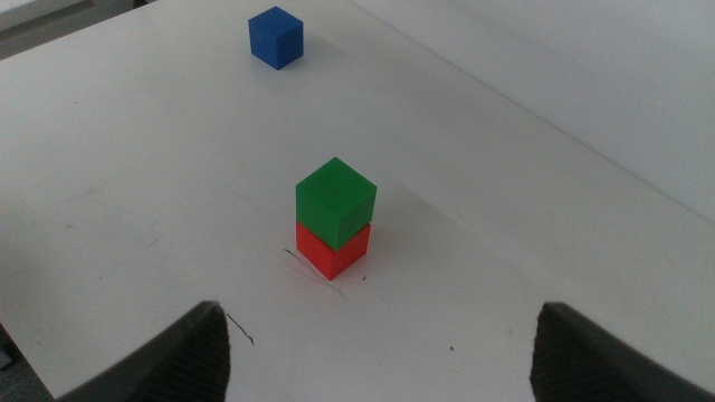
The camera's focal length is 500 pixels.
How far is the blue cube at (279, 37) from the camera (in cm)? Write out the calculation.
Actual size ≈ 6.9 cm
Opposite edges: (251, 40), (303, 35)
Apparent size = √((303 − 251)² + (40 − 35)²) = 52 px
Depth = focal length × actual size / apparent size = 500 × 6.9 / 52 = 66.3 cm
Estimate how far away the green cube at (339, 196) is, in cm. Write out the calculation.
Actual size ≈ 6.7 cm
Opposite edges: (308, 228), (361, 175)
Apparent size = √((361 − 308)² + (228 − 175)²) = 75 px
Depth = focal length × actual size / apparent size = 500 × 6.7 / 75 = 44.7 cm
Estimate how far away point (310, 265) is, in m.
0.494
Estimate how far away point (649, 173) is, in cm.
60.3
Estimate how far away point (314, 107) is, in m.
0.639
